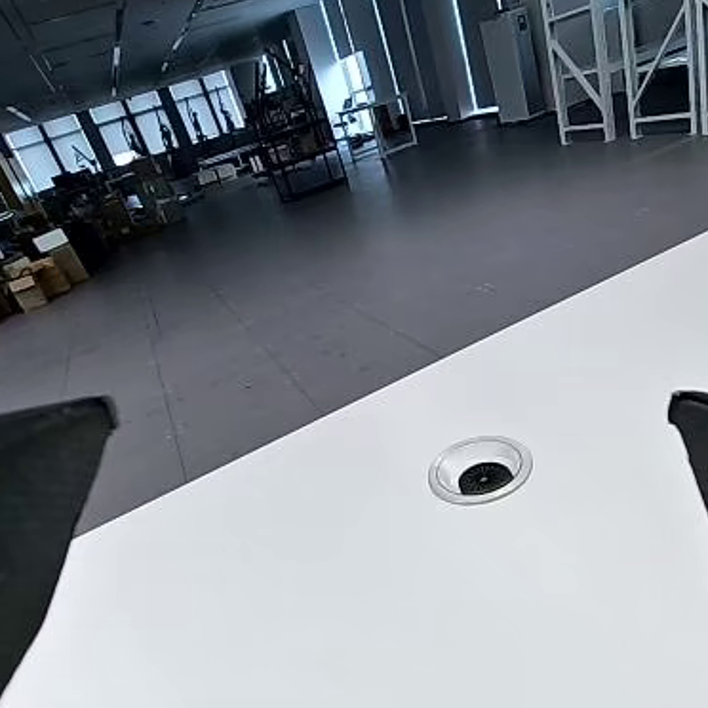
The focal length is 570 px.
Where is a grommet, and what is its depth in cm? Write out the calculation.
Location: (480, 474)
Edges: (431, 470), (530, 470)
Size in pixels = 530 − 431 = 99 px
Actual size ≈ 6.7 cm
Depth = focal length × actual size / size in pixels = 570 × 6.7 / 99 = 38.6 cm
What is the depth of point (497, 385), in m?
0.463
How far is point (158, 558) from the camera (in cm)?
38.3
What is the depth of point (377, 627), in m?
0.280
